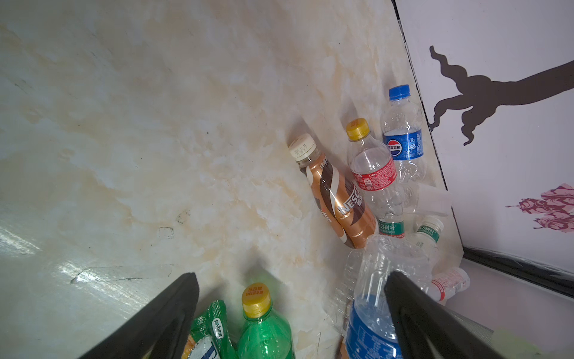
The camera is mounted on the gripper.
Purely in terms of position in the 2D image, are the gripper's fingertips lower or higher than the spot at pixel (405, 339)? In the 2D image, the gripper's fingertips appear higher than the spot at pixel (405, 339).
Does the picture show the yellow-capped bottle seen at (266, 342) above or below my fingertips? The yellow-capped bottle seen at (266, 342) appears below the fingertips in the picture.
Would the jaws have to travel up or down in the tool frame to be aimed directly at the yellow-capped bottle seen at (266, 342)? Shift down.
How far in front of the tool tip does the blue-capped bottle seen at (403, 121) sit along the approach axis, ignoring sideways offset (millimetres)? 267 millimetres forward.
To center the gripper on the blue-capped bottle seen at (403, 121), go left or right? Pretty sure it's right.
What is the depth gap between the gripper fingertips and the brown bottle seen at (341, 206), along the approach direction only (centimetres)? 14.3 centimetres forward.
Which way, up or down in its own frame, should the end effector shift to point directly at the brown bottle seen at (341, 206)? You'd move down.
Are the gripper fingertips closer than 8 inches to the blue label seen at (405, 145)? no
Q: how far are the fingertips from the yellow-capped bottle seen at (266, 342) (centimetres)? 16.7 centimetres.
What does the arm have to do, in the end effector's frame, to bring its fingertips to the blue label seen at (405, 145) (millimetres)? Shift 195 millimetres right, 26 millimetres down and 252 millimetres forward.
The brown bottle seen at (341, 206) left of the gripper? no
